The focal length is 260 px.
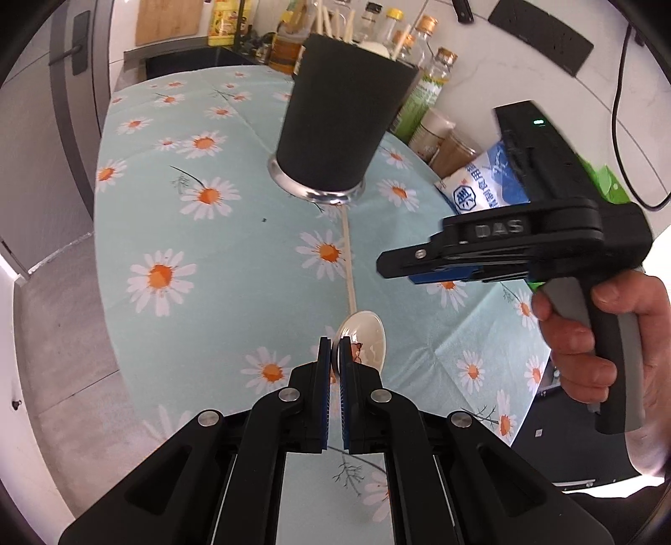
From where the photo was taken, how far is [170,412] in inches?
5.08

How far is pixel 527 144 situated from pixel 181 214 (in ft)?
0.90

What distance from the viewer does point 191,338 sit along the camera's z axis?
0.524ft

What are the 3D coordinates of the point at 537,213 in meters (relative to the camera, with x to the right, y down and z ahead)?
(0.091, -0.030, 0.089)

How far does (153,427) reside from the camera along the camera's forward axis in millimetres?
119

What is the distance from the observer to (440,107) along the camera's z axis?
0.38 m

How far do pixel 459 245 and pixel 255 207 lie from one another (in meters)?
0.19

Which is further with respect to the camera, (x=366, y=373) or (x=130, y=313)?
(x=130, y=313)

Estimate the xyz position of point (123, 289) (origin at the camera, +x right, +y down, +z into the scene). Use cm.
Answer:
(-17.1, 0.7, 15.5)

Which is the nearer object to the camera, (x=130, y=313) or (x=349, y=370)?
(x=349, y=370)

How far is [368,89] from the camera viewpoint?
168mm

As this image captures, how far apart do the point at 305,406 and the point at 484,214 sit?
109mm

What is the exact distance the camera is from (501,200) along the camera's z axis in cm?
32.3

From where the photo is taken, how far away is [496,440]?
53 millimetres

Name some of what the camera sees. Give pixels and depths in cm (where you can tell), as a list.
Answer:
- white ceramic spoon [364,341]
- black utensil holder [341,121]: 19.5 cm

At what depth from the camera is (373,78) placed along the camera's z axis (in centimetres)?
15.9

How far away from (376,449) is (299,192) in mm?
247

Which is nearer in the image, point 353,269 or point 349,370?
point 349,370
